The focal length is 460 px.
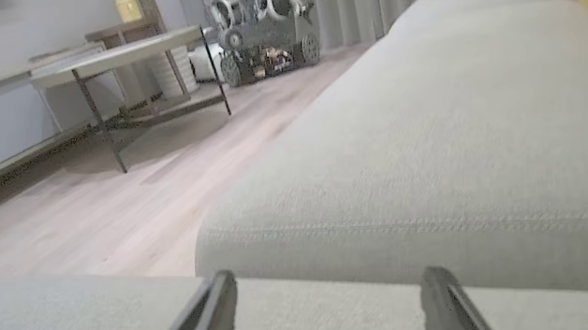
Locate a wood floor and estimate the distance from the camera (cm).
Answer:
(98, 210), 173.6 cm

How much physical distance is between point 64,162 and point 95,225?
1.16 m

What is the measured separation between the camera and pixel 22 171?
8.839 ft

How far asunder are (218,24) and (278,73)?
658 millimetres

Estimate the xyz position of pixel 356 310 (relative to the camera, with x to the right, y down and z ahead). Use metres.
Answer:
(0.039, 0.091, 0.276)

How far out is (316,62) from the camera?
3354mm

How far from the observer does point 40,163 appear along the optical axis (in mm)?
2764

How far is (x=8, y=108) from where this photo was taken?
7.505 feet

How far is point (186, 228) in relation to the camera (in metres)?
1.39

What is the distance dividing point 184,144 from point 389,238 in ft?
6.37

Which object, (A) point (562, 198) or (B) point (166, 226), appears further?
(B) point (166, 226)

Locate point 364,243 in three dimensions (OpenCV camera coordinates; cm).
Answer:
(7.0, 7.8, 45.0)

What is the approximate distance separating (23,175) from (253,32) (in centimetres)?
168.1

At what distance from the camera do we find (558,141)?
1.492 ft

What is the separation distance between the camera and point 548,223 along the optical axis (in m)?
0.38

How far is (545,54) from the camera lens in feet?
2.39

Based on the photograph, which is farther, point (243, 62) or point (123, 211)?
point (243, 62)

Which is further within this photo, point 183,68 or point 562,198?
point 183,68
